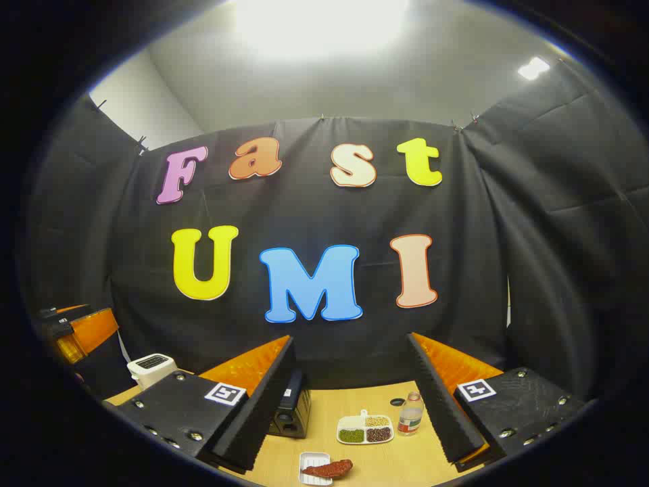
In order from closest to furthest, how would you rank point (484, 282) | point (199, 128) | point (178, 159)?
point (484, 282)
point (178, 159)
point (199, 128)

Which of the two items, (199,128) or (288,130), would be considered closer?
(288,130)

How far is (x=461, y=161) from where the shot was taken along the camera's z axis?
80.7 cm

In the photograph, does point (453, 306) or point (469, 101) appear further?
point (469, 101)

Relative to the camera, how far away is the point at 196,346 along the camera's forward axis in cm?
67.0

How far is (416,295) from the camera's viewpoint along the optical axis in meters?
0.728

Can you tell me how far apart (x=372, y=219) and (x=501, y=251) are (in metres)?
0.577

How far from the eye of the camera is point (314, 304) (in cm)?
73.3

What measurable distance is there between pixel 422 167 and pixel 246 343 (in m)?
1.098

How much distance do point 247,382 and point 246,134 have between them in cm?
106.8

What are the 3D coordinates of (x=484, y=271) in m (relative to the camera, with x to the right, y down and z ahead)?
(0.639, 0.127, 0.688)

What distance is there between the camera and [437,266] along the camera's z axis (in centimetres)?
74.6

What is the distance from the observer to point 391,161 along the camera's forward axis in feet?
2.766

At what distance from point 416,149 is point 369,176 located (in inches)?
12.27

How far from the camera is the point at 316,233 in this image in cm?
77.7

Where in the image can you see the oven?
[291, 409]

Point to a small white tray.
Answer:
[310,477]

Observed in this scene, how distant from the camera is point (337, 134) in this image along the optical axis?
0.876 meters

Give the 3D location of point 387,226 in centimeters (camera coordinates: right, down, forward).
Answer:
(23.3, -7.1, 78.3)

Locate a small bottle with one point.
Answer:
[411, 414]

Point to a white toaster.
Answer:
[150, 368]
